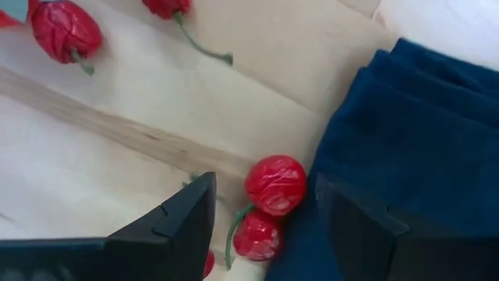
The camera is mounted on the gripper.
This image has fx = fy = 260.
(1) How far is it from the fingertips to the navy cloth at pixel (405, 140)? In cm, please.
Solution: around 6.1 centimeters
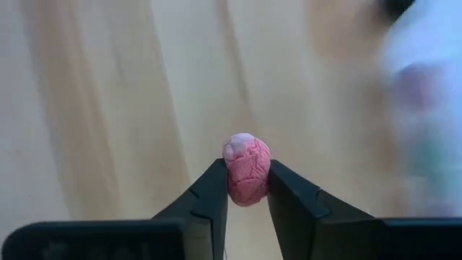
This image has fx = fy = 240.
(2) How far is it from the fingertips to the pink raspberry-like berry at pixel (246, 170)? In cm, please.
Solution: around 1.2 centimeters
